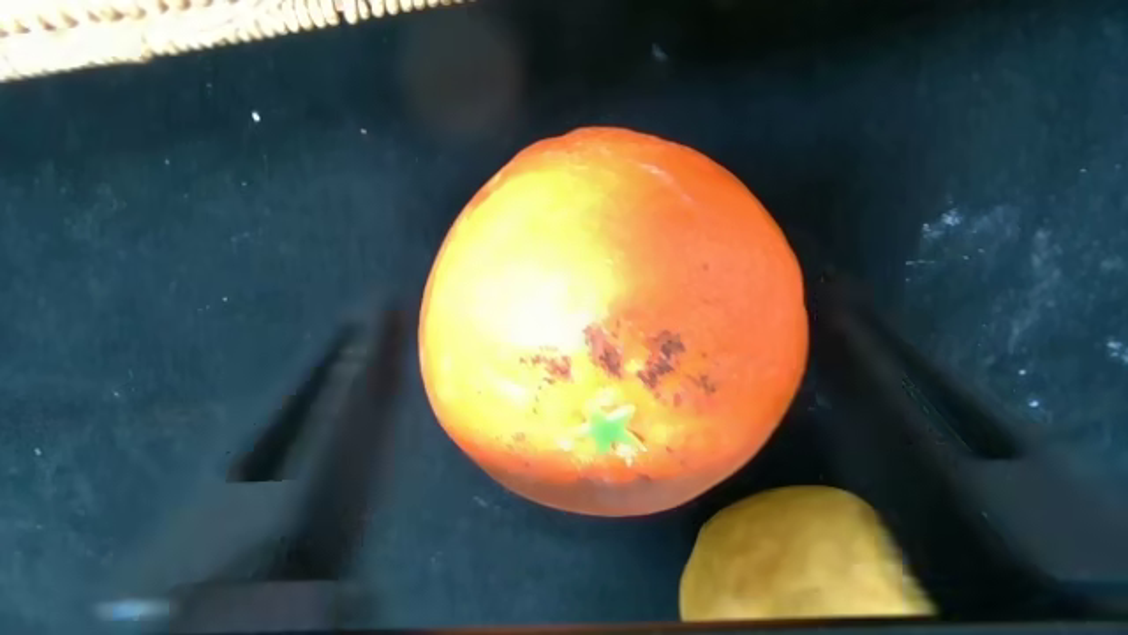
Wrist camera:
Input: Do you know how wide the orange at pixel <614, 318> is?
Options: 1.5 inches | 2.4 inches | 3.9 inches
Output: 2.4 inches
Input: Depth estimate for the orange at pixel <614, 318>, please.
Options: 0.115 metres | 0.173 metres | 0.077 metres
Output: 0.077 metres
